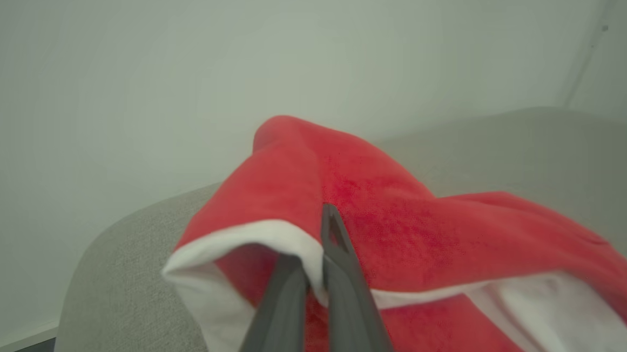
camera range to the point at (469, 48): 54 cm
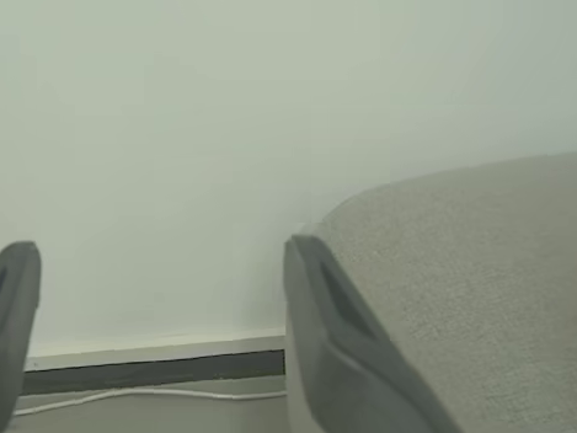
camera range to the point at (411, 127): 66 cm
